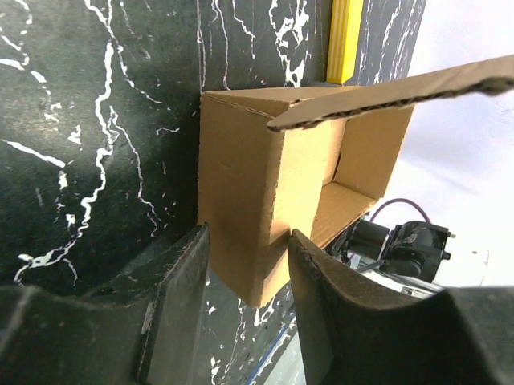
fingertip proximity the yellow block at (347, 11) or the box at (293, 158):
box
